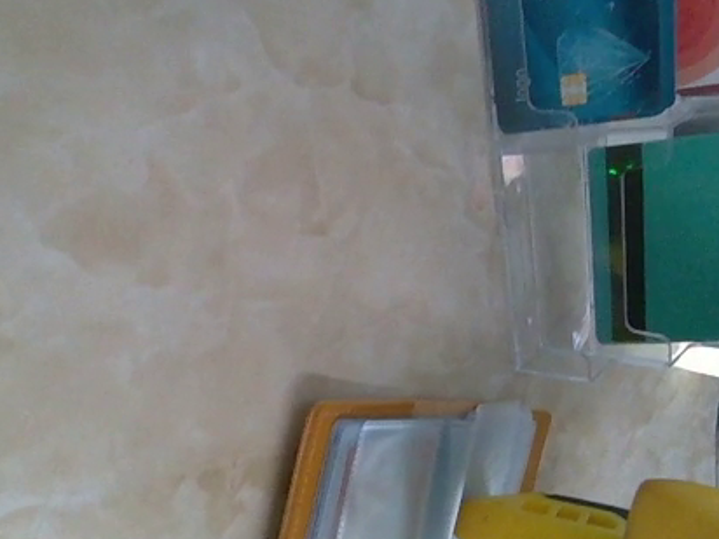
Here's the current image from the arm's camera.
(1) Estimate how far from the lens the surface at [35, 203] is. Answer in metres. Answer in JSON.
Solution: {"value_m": 0.136}
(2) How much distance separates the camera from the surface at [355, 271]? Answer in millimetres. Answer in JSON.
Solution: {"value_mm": 217}
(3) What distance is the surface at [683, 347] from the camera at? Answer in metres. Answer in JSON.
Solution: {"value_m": 0.300}
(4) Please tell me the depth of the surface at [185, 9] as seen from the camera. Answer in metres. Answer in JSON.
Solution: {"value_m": 0.157}
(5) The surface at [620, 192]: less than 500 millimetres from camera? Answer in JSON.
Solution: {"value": true}
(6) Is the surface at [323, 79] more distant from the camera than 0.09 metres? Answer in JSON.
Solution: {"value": true}
